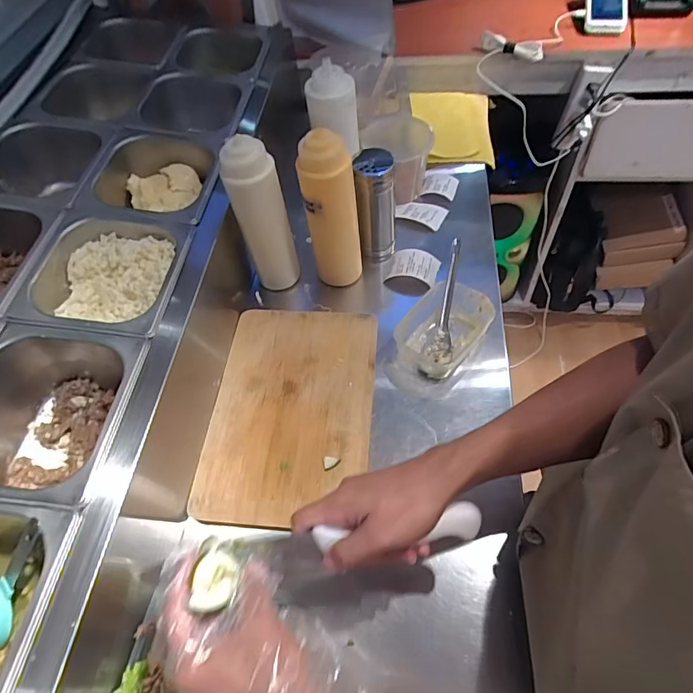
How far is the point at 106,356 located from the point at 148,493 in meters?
0.23

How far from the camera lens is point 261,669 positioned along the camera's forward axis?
291 millimetres

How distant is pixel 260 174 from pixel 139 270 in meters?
0.19

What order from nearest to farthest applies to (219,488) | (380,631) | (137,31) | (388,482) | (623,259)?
1. (388,482)
2. (380,631)
3. (219,488)
4. (137,31)
5. (623,259)

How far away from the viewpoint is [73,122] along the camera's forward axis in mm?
671

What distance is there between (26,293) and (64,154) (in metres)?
0.32

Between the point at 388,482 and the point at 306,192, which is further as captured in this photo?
the point at 306,192

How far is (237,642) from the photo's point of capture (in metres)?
0.30

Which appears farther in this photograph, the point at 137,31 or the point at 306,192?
the point at 137,31

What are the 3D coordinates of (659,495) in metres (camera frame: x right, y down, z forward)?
(0.167, 0.079, 0.247)

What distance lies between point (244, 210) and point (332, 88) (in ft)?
0.81

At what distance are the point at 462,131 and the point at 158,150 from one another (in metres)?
0.55

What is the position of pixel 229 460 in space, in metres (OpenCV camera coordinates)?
(-0.140, 0.136, 0.553)

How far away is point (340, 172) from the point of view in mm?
542

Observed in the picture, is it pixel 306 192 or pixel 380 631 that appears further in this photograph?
pixel 306 192

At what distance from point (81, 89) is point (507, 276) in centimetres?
118.3

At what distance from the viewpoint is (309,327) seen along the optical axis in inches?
25.69

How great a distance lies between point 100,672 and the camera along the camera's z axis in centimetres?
40.1

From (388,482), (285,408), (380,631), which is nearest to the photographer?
(388,482)

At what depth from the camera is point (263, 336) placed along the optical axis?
654mm

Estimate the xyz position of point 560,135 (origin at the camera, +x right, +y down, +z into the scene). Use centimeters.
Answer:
(48.4, -47.8, 104.5)

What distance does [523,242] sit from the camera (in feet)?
4.46

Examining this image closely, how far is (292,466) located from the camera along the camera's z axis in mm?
540
